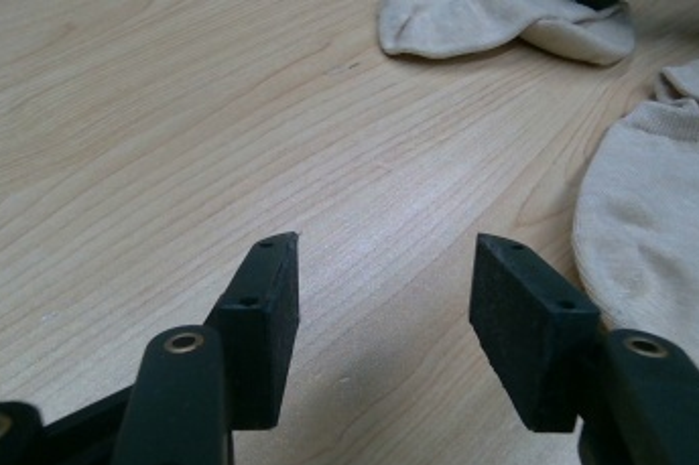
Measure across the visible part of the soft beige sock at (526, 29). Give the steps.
True size ~ 13.0 cm
Edges: (378, 24), (632, 34)
Apparent size = sqrt((632 - 378)**2 + (34 - 24)**2) = 254 px
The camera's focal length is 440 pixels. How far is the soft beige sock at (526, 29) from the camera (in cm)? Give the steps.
Distance = focal length * true size / apparent size = 440 * 13.0 / 254 = 22.5 cm
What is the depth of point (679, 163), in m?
0.170
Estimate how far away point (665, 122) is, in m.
0.178
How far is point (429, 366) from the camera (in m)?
0.133
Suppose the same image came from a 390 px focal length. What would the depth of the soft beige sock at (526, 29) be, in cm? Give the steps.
Distance = focal length * true size / apparent size = 390 * 13.0 / 254 = 20.0 cm
